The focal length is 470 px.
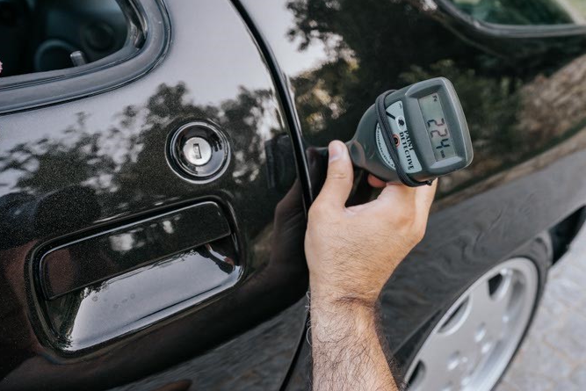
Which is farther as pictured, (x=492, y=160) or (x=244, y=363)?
(x=492, y=160)

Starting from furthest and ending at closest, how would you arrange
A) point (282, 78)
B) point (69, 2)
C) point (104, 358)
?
point (69, 2) > point (282, 78) > point (104, 358)

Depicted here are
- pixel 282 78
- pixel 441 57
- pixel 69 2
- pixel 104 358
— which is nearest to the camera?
pixel 104 358

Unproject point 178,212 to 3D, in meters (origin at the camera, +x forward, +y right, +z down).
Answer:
(0.89, -0.22, 0.03)

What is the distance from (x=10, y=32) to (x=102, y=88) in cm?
163

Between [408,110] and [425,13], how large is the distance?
0.48 meters

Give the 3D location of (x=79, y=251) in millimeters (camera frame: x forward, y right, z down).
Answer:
(829, -375, 99)

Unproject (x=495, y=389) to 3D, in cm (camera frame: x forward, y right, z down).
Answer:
(209, 92, 88)

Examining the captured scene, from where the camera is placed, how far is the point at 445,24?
1259 mm

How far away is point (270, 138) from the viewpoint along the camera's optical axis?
98 cm

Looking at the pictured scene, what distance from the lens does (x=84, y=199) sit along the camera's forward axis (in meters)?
0.83

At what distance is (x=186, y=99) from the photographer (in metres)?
0.90

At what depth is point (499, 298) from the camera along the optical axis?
1822 millimetres

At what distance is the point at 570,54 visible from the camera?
1.56 m

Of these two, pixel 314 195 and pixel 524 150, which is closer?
pixel 314 195

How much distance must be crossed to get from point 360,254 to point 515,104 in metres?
0.76

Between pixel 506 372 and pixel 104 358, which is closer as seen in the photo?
pixel 104 358

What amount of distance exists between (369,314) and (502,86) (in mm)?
792

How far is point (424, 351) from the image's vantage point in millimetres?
1564

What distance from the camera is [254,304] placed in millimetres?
990

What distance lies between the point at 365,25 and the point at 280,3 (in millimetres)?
230

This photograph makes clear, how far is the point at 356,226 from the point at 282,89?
0.33 m

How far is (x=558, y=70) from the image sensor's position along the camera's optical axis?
149 cm
